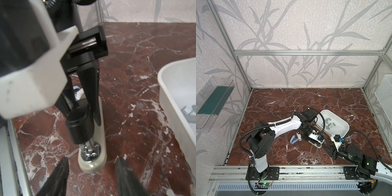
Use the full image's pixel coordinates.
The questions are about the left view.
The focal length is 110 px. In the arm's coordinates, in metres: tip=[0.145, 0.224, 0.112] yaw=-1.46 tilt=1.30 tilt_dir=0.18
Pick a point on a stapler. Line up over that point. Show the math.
Stapler: at (92, 159)
Where the gripper would land: (89, 162)
Gap right in the image: about -0.009 m, ignoring height (the point only appears right of the landing spot because of the viewpoint)
Gap up in the image: about 0.017 m
Image right, in the arm's axes = (cos(yaw), sin(yaw)) = (cos(-1.46), sin(-1.46)) = (0.111, -0.994)
Image up, in the arm's axes = (-sin(yaw), cos(yaw)) = (0.994, 0.111)
Move = gap right * image right + gap up * image up = -0.009 * (0.111, -0.994) + 0.017 * (0.994, 0.111) = (0.016, 0.011) m
Goal = tip + move = (0.145, 0.224) + (0.016, 0.011) = (0.161, 0.235) m
Distance to move = sqrt(0.016^2 + 0.011^2) = 0.019 m
Lined up before moving (within 0.02 m)? 0.019 < 0.02, so yes
